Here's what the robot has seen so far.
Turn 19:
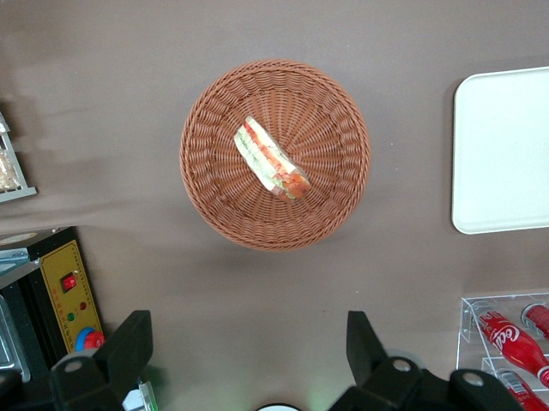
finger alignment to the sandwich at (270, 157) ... 1 cm right, 7 cm up
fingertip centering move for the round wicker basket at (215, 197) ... 9 cm left, 1 cm up
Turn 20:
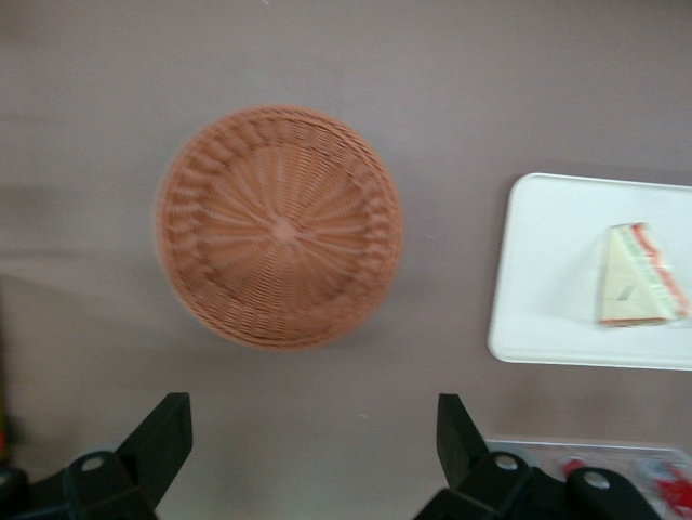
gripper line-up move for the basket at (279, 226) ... 8 cm left, 4 cm up
